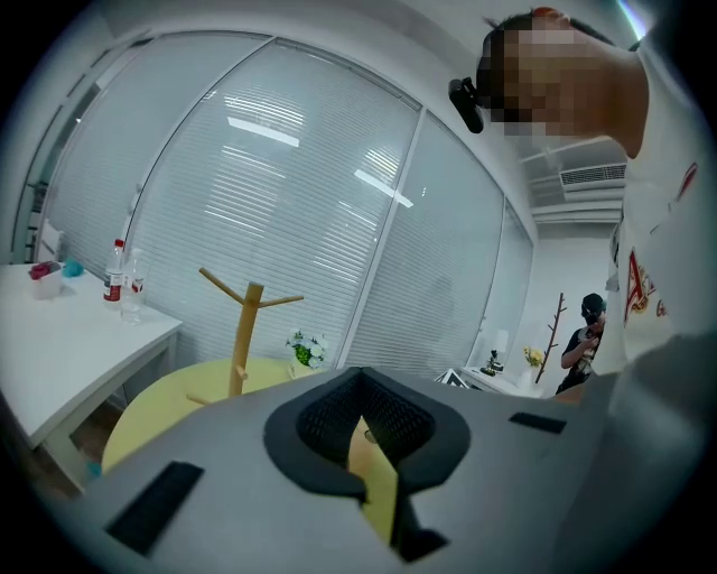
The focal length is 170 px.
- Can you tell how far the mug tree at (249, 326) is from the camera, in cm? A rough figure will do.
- 21 centimetres
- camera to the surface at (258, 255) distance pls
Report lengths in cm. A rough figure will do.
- 59 centimetres
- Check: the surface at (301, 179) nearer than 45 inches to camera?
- yep
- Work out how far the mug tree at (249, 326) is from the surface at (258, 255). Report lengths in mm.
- 484 millimetres
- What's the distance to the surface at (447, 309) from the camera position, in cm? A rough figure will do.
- 99 centimetres
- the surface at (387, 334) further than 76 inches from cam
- nope
